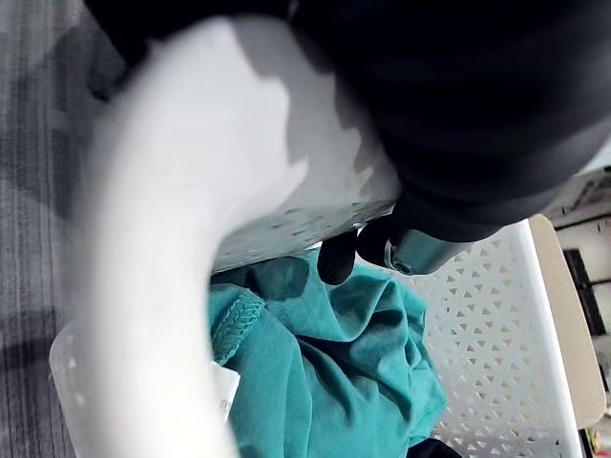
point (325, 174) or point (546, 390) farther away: Point (546, 390)
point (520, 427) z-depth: 8 inches
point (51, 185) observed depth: 22 inches
